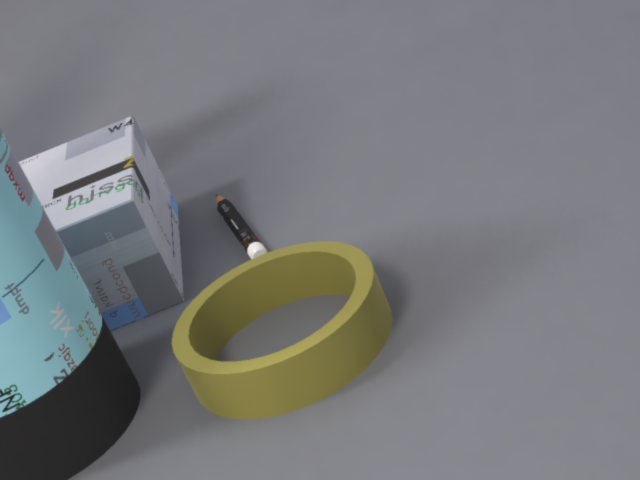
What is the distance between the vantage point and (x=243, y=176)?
0.736 meters

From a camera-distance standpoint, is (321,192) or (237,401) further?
(321,192)

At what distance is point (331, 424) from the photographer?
0.509m

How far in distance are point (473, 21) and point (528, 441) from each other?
0.402 m

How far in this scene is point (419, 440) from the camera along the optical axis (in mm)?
481

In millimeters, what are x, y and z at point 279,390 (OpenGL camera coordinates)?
(-16, -60, -521)

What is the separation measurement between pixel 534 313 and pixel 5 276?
0.208m

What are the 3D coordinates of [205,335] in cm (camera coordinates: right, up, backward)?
(-5.0, -4.2, -57.6)

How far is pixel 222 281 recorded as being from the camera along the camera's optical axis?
0.588m

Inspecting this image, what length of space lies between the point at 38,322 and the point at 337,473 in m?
0.135

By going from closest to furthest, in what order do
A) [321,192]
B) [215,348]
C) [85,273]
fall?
[215,348]
[85,273]
[321,192]

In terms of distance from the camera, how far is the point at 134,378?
581 millimetres

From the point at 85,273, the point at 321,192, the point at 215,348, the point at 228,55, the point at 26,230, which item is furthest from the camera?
the point at 228,55

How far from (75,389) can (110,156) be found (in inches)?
6.50

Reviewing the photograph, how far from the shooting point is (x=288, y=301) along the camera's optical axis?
59.9 centimetres

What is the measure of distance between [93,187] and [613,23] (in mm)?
302

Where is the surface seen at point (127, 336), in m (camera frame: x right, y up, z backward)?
(-0.092, -0.046, -0.628)

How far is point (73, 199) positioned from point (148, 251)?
0.047 meters

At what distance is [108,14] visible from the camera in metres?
1.119

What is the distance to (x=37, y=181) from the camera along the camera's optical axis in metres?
0.673

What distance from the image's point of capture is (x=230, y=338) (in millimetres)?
591

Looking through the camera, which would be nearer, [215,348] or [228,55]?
[215,348]

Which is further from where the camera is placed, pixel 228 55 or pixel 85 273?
pixel 228 55
